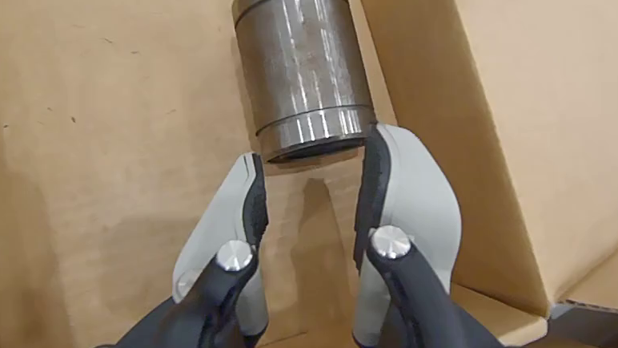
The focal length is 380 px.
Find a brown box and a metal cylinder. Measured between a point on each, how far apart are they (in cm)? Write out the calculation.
Brown box: at (41, 111), depth ≈ 17.1 cm
Metal cylinder: at (304, 73), depth ≈ 13.8 cm
Gap in the image plane ≈ 12.3 cm
Depth gap = 17.1 − 13.8 = 3.3 cm
Straight-line distance = √(gap in the image plane² + depth gap²) = √(12.3² + 3.3²) = 12.7 cm
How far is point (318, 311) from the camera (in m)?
0.178
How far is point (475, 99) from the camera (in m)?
0.140
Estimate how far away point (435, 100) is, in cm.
16.3
